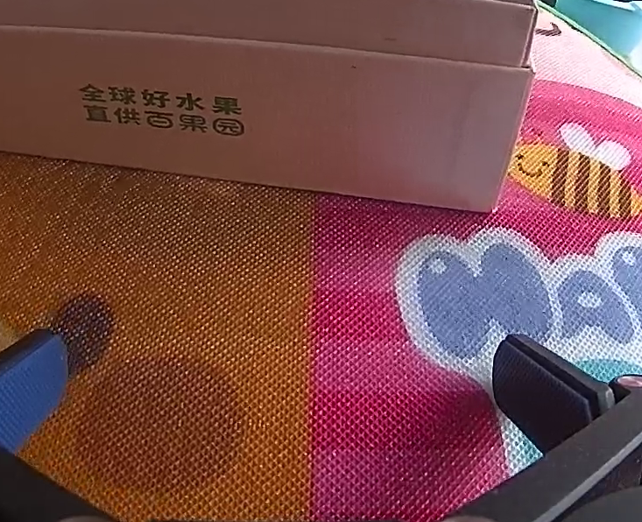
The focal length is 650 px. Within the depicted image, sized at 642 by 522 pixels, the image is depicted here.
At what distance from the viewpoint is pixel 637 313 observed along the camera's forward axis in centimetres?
17.2

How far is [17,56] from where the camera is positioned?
0.170 metres

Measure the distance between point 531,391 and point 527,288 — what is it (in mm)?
62

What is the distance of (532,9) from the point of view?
0.474 ft

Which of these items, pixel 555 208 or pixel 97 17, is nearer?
pixel 97 17

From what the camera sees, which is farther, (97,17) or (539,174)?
(539,174)

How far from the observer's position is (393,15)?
15.0 cm

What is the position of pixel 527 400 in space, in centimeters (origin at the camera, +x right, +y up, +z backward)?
(4.0, -2.8, -12.0)

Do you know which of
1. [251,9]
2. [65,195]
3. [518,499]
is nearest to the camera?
[518,499]

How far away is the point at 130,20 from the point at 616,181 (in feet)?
0.538

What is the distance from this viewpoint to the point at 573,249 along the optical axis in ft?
0.612

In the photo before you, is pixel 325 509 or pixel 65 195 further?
pixel 65 195

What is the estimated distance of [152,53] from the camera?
0.164m

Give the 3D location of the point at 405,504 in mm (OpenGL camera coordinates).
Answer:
(19, -54, -136)

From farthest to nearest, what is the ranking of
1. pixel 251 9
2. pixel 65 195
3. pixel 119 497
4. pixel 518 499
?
1. pixel 65 195
2. pixel 251 9
3. pixel 119 497
4. pixel 518 499

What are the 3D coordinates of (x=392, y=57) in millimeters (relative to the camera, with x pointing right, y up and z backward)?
(18, 50, -157)

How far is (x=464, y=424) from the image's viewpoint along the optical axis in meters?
0.150

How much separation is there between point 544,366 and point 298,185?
0.101 metres

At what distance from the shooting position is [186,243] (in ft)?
0.596

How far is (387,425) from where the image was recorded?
0.149 meters

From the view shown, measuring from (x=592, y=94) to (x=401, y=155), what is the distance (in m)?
0.116

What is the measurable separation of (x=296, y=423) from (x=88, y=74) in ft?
0.364

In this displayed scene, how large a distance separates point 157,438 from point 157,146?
0.089 metres
